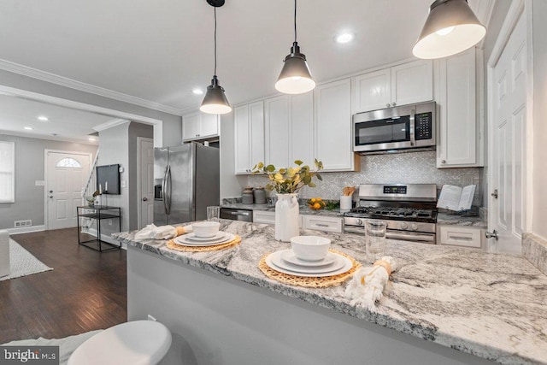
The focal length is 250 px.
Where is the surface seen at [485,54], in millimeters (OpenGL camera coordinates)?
(1874, 1131, -2223)

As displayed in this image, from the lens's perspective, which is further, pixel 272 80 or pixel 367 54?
pixel 272 80

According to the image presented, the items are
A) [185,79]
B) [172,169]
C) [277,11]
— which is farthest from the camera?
[172,169]

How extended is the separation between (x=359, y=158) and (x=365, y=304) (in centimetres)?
273

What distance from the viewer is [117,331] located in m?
1.15

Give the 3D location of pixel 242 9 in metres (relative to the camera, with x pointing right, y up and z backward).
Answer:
(-0.24, 1.30, -1.90)

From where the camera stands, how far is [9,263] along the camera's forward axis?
3.58m

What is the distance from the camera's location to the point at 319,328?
2.80 feet

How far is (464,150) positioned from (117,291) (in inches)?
157

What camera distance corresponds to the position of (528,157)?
4.00 feet

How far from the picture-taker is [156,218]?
407 cm

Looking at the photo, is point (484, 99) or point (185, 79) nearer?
point (484, 99)

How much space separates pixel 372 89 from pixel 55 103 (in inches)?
151

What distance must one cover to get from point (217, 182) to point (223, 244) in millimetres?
2802

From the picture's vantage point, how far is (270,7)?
1.88 m

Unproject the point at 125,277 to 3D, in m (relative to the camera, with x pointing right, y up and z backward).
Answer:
(-1.99, -1.27, -3.37)

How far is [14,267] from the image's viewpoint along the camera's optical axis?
12.3ft

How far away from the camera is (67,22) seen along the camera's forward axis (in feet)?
6.67

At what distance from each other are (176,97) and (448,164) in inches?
142

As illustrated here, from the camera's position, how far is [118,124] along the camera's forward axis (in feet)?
17.1

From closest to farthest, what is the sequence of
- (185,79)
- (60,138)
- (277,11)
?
(277,11)
(185,79)
(60,138)

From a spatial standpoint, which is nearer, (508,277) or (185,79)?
(508,277)

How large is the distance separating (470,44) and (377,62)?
177 centimetres
